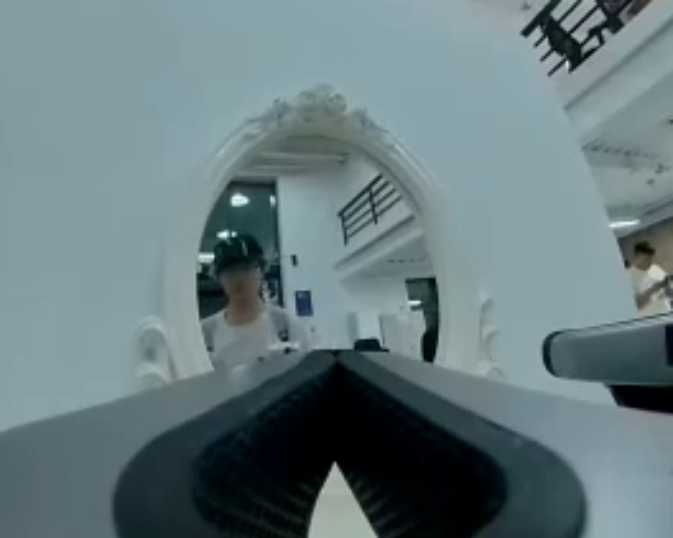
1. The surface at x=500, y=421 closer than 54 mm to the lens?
Nope.
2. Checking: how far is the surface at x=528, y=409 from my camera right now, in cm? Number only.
8.3
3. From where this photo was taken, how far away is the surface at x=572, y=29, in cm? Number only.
320.7
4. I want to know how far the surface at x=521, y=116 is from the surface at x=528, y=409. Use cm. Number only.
119.2
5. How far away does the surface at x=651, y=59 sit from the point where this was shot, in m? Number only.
2.443
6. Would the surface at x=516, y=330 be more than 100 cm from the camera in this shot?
Nope.
